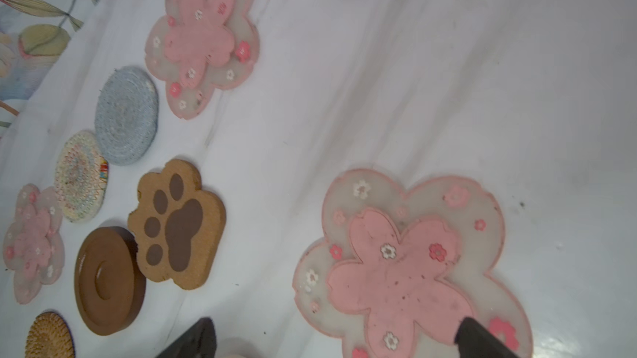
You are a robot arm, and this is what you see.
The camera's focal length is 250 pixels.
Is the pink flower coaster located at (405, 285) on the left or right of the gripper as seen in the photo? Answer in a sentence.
In the photo, the pink flower coaster located at (405, 285) is found to the right of the gripper.
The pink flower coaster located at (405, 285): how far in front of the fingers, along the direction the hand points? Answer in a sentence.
Projected onto the approach axis, the distance from the fingertips to the pink flower coaster located at (405, 285) comes to 62 mm.
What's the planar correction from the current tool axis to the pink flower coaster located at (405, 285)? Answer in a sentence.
In the gripper frame, pointing the fingers straight at the pink flower coaster located at (405, 285) calls for a shift of 51 mm to the right and 41 mm down.
